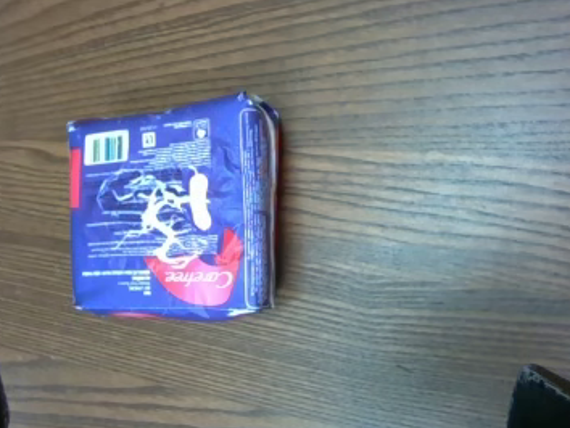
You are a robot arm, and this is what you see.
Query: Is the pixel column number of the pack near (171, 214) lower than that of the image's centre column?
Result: yes
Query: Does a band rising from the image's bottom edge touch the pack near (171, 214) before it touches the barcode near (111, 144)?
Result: yes
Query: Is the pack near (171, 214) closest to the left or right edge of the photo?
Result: left
